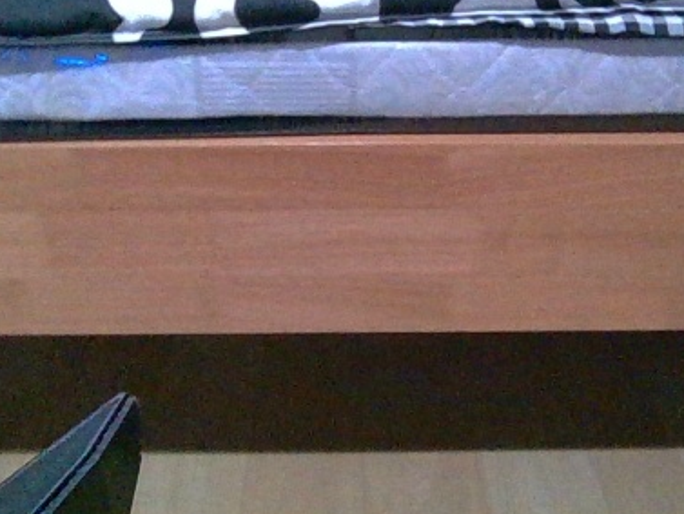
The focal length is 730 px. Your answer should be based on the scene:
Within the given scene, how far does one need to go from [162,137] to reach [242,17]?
10.0 cm

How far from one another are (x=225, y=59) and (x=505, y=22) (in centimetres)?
19.2

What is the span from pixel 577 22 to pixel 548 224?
0.140 meters

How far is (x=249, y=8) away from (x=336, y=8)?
5.7 cm

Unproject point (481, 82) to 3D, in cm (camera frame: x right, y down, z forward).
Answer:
(9.8, -12.2, 50.3)

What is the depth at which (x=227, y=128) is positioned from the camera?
1.691 ft

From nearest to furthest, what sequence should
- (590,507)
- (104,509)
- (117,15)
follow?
(104,509)
(117,15)
(590,507)

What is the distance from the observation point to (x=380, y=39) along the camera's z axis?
493 mm

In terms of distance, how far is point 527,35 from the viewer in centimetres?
49.1

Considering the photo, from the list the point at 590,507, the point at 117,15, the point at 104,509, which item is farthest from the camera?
the point at 590,507

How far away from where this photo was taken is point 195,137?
0.510 meters

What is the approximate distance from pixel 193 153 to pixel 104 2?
0.373 feet

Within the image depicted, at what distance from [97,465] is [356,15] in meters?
0.438

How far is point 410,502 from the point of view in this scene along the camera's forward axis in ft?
2.412

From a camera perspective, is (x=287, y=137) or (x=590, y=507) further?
(x=590, y=507)

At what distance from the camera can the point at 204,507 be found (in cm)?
73.8

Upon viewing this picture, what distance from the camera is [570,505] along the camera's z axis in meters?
0.725

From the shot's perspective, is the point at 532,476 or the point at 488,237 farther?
the point at 532,476

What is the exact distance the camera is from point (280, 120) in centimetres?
51.7

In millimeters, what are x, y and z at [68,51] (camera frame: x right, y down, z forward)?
(-184, -138, 492)

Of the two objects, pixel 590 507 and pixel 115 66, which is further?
pixel 590 507

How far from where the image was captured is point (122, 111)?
508 millimetres

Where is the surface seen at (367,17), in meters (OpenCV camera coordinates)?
(0.017, -0.160, 0.483)
